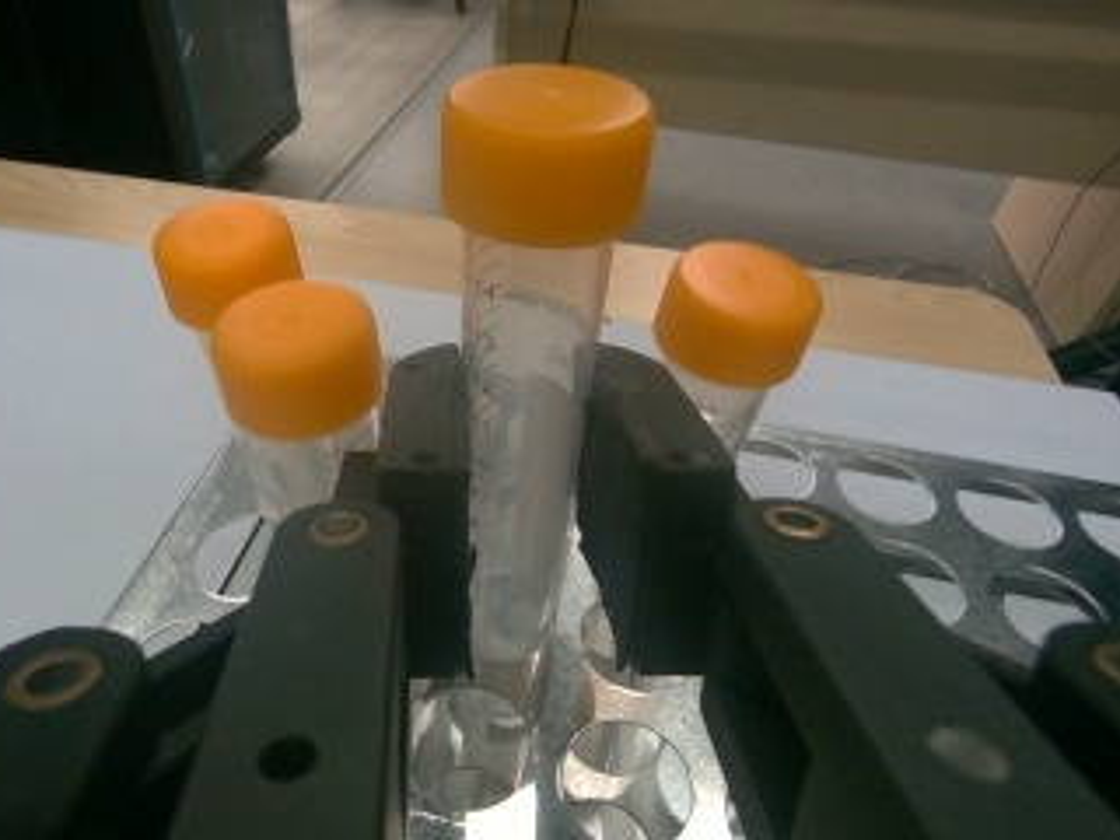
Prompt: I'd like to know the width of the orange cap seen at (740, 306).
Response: The orange cap seen at (740, 306) measures 0.019 m across.

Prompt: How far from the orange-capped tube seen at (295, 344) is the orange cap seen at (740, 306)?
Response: The Euclidean distance from the orange cap seen at (740, 306) to the orange-capped tube seen at (295, 344) measures 0.057 m.

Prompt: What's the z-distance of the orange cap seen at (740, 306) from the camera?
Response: From the viewpoint of this photo, the orange cap seen at (740, 306) is 0.100 m away.

